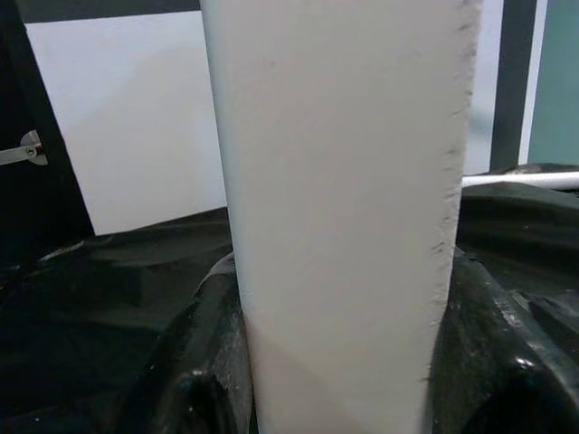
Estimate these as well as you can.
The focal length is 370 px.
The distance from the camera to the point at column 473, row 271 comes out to 2.8 inches.
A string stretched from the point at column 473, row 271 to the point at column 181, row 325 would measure 2.1 inches.
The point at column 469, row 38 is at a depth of 2.1 inches.
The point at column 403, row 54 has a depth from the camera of 2.2 inches.
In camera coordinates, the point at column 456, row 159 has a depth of 2.3 inches.
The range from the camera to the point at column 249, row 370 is 2.8 inches.
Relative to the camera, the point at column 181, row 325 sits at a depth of 2.5 inches.
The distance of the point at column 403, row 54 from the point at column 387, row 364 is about 2.2 inches.
